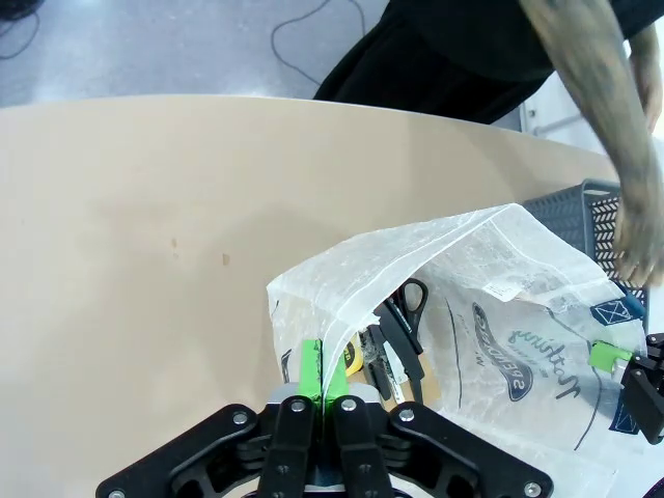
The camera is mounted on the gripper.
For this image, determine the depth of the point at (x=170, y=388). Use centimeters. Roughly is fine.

Roughly 38 cm from the viewpoint.

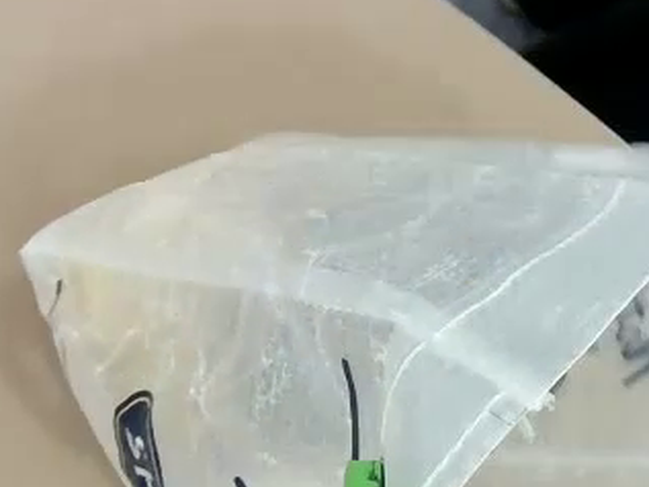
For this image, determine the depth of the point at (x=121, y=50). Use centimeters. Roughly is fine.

Roughly 42 cm from the viewpoint.

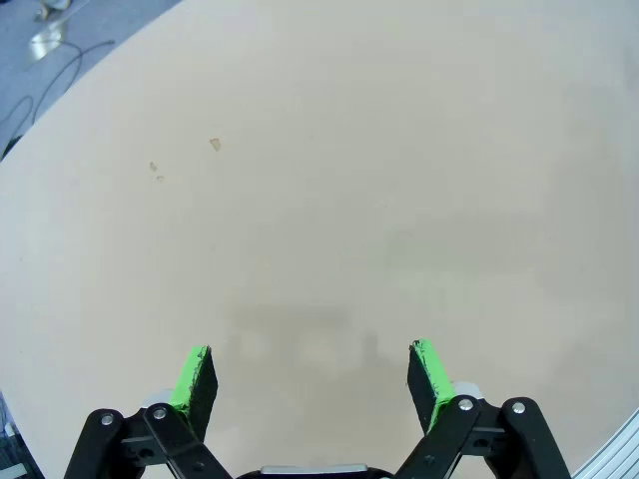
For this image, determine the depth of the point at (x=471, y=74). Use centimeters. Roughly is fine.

Roughly 27 cm from the viewpoint.

